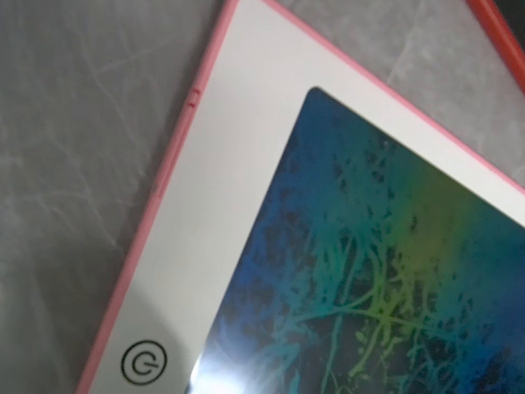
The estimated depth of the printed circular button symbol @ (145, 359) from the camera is 10.2 cm.
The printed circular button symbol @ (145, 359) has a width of 1.3 cm.
